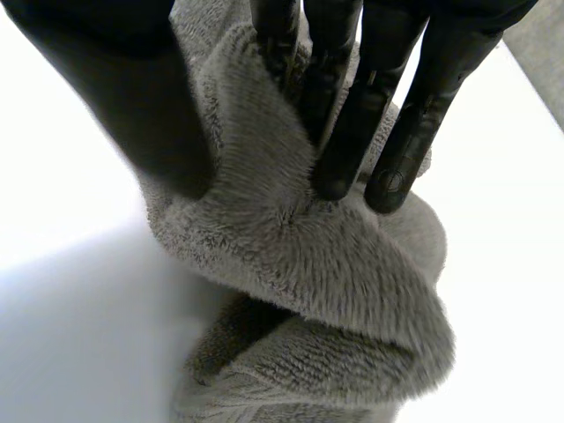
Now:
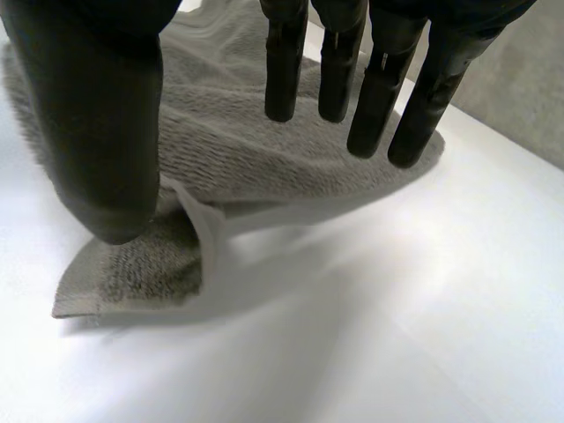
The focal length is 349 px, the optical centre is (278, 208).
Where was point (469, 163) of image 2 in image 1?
[478, 94]
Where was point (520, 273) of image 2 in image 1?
[469, 199]
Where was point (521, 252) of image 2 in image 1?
[479, 184]
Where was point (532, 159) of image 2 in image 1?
[539, 109]
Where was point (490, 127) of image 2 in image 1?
[519, 65]
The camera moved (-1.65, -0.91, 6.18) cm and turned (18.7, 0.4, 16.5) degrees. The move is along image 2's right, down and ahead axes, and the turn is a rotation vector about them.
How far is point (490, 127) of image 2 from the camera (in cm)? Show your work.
In image 1: (519, 65)
Lens distortion: small
Without the rotation = (519, 65) rotated by (-18.7, -0.4, -16.5) degrees = (462, 131)
Shift in x = 462 − 490 = -28 px
Pixels from centre = 462 − 278 = 184 px
Depth = (focal length × move right − pixels from centre × move ahead) ÷ shift = (349 × (-1.65) − 184 × 6.18) ÷ (-28) = (-575.85 − 1137.12) ÷ (-28) = -1712.97 ÷ (-28) = 61.2 cm
